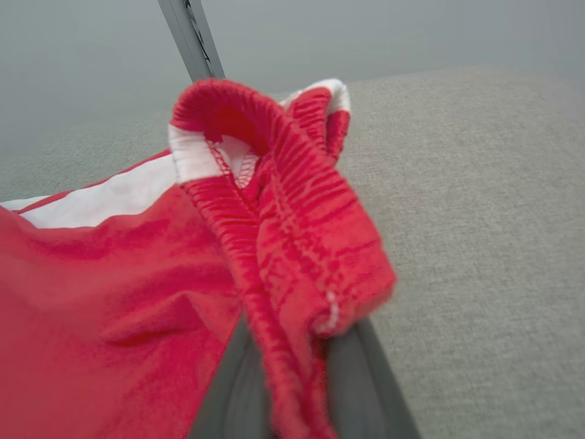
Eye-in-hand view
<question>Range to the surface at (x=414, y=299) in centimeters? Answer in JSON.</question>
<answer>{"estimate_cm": 13.2}</answer>
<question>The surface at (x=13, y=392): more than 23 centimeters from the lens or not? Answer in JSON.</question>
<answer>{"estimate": false}</answer>
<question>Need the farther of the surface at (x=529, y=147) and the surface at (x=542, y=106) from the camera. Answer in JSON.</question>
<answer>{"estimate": "surface at (x=542, y=106)"}</answer>
